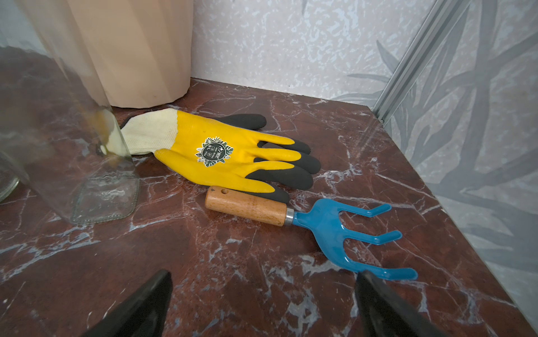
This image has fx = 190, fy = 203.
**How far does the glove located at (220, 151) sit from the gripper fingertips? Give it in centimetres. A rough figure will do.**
16cm

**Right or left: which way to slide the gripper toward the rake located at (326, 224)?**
right

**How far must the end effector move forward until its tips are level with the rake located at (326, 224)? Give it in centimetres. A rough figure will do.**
9cm

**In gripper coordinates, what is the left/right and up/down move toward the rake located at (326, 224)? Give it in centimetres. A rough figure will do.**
6cm to the right, then 5cm down

